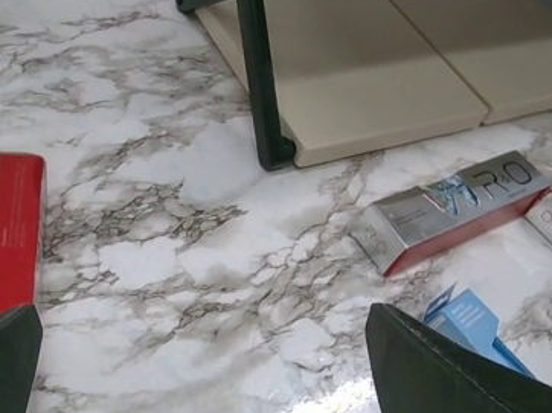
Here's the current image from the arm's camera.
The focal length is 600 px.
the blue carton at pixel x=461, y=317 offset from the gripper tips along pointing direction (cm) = 15.4
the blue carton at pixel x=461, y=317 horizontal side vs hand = right
